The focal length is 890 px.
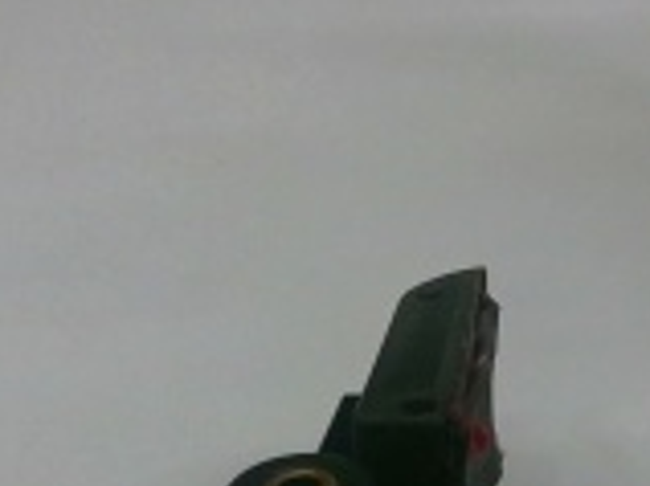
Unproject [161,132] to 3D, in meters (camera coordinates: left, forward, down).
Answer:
(0.037, 0.226, -0.025)

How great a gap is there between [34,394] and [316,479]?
10.5 cm

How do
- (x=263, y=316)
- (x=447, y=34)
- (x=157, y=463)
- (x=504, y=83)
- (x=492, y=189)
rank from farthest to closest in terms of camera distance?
(x=447, y=34), (x=504, y=83), (x=492, y=189), (x=263, y=316), (x=157, y=463)

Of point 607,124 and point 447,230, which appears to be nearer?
point 447,230

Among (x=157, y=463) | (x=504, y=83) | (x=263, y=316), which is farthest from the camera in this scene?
(x=504, y=83)

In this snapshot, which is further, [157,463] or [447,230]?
[447,230]

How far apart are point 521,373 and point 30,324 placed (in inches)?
3.58

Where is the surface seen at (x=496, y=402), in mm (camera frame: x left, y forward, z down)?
(-30, 154, 28)

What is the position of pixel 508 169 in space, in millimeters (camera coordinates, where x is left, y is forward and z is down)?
(-43, 207, -17)

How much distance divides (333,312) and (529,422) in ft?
0.148

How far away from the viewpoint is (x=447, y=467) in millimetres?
72

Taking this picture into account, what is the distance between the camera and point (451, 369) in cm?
8.0

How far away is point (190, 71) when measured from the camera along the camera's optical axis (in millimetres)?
248

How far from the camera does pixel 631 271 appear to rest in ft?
0.581

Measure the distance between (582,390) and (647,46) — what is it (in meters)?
0.136

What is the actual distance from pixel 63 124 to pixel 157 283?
0.065m

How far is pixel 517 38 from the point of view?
255 mm

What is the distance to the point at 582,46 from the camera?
0.251 metres

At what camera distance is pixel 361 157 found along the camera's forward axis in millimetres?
214

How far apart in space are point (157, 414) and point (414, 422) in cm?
9.5

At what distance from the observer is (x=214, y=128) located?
226mm

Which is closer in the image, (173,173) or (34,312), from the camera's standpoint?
(34,312)

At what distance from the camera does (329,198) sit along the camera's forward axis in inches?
7.99
